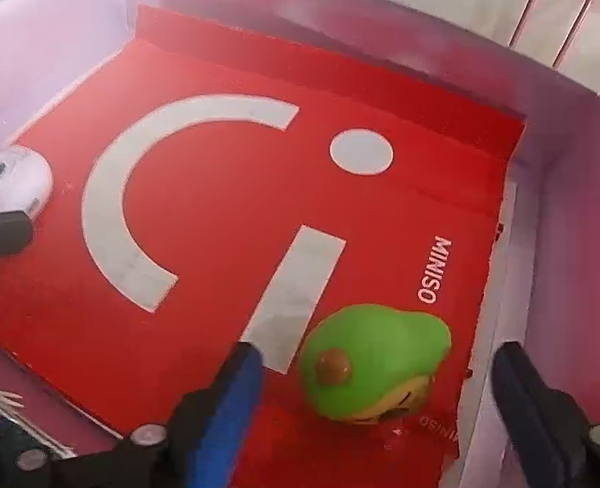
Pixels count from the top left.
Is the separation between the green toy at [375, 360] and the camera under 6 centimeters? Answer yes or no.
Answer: no
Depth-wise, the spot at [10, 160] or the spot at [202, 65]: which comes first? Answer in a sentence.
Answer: Of the spot at [10, 160] and the spot at [202, 65], the shallower in depth is the spot at [10, 160].
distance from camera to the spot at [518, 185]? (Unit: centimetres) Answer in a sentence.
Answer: The estimated depth of the spot at [518, 185] from the camera is 21.1 centimeters.
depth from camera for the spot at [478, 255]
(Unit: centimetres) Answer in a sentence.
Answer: From where the picture was taken, the spot at [478, 255] is about 18.4 centimeters away.
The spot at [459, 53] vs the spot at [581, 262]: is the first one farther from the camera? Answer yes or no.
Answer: yes
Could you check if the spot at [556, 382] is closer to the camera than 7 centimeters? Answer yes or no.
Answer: no
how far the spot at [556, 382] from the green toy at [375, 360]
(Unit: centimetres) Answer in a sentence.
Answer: The actual distance between the spot at [556, 382] and the green toy at [375, 360] is close to 7.0 centimeters.
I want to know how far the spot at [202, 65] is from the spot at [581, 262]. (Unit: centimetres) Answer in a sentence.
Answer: The estimated distance from the spot at [581, 262] to the spot at [202, 65] is 23.1 centimeters.
